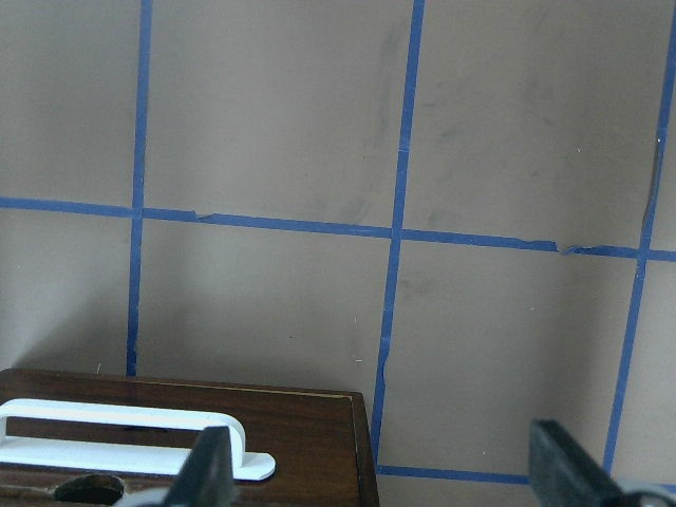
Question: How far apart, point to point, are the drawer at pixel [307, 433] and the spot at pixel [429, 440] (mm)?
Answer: 159 mm.

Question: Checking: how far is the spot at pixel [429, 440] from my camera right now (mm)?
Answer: 492 mm.

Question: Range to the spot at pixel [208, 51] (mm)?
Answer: 443 mm.

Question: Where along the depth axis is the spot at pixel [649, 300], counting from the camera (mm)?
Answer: 476 mm.

